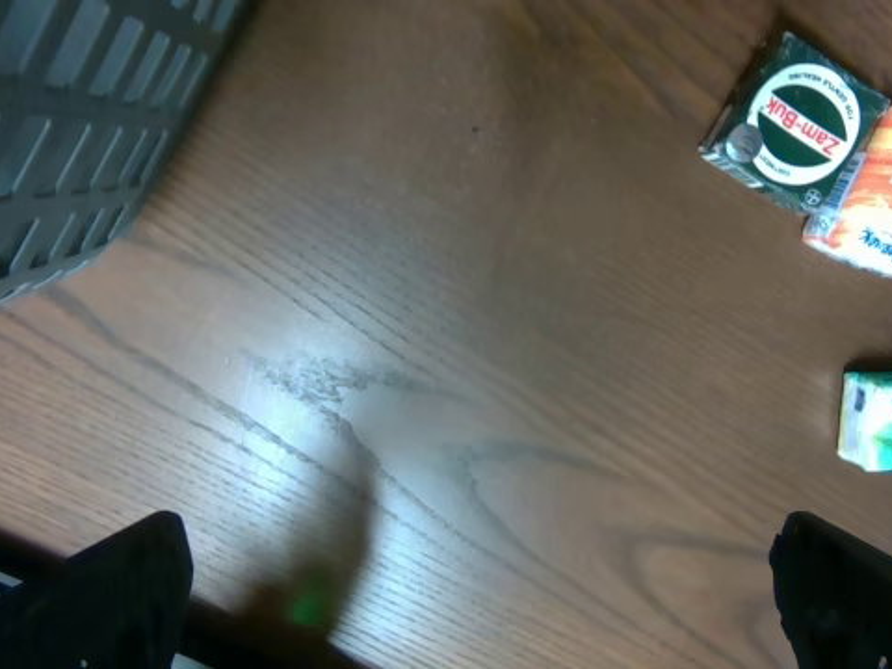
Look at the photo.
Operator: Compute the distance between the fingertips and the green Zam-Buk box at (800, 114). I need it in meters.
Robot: 0.284 metres
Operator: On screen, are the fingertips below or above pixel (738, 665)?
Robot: above
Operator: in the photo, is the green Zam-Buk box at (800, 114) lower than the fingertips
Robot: no
